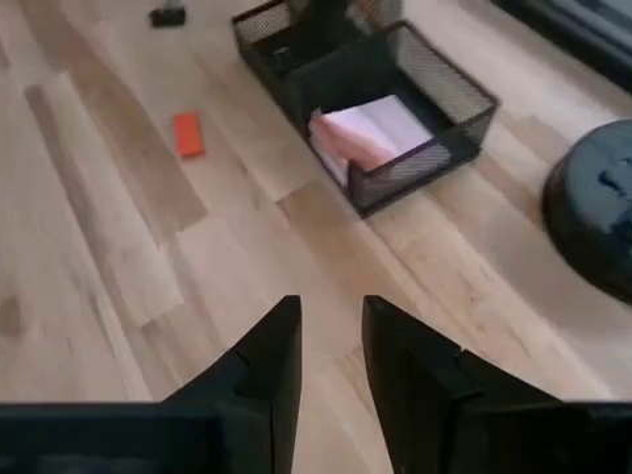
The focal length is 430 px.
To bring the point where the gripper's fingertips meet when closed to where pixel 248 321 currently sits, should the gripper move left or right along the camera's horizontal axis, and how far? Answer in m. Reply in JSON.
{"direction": "left", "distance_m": 0.050}

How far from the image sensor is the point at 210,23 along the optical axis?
421 millimetres

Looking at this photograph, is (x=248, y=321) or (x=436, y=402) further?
(x=248, y=321)

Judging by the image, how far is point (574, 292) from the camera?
270mm

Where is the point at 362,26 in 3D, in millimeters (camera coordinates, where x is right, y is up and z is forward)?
(34, 153, 314)

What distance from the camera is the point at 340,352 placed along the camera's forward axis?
261 mm

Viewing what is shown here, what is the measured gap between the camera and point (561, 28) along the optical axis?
0.366m

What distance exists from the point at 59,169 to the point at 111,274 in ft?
0.385

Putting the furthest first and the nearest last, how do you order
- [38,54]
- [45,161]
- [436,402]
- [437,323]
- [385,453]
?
[38,54]
[45,161]
[437,323]
[385,453]
[436,402]

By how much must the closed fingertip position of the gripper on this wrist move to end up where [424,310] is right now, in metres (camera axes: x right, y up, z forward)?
(0.061, -0.026, 0.161)

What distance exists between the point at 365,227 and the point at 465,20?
238 millimetres

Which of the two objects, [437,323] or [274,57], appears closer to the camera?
[437,323]

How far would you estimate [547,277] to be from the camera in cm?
27.6

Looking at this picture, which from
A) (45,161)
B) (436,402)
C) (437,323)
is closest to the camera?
(436,402)

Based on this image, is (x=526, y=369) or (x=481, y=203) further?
(x=481, y=203)

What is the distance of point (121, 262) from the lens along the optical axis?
30.0cm

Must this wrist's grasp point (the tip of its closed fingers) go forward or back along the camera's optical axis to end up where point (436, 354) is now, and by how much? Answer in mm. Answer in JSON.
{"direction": "back", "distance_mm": 36}

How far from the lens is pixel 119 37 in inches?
16.59

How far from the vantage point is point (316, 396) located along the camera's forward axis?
25.1 centimetres

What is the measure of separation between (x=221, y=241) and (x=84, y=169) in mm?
142

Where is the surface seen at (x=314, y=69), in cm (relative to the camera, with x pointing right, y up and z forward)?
(-0.2, 11.8, 30.3)

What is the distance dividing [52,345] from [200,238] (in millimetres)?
119

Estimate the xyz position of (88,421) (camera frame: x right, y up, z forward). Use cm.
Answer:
(-1.9, -1.5, 3.5)

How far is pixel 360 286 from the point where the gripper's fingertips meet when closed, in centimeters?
17.2

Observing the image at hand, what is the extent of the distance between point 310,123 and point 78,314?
8.30 inches

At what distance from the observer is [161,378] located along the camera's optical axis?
0.852 feet

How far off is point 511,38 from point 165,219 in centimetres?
33.1
